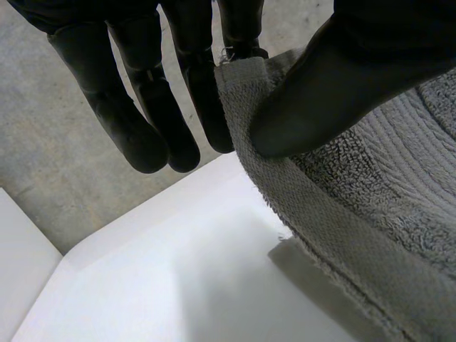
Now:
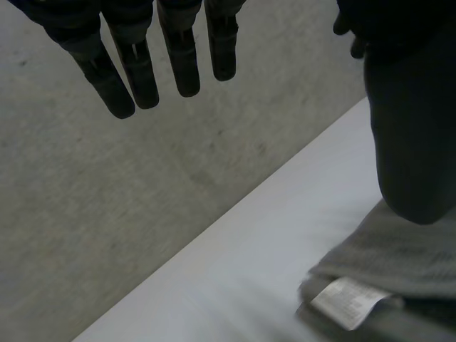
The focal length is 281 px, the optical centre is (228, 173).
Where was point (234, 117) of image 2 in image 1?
out of view
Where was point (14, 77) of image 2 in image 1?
out of view
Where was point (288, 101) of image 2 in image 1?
out of view
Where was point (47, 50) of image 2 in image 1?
out of view
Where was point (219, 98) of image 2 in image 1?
out of view
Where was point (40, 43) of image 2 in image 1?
out of view
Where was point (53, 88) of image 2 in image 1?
out of view
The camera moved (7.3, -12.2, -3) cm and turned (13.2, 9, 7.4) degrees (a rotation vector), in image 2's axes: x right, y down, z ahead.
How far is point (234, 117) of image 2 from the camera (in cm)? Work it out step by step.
Match in image 1: out of view, so can't triangulate
Depth ≈ 71.0 cm
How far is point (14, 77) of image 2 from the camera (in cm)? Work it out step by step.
Match in image 1: out of view, so can't triangulate
Depth ≈ 51.9 cm
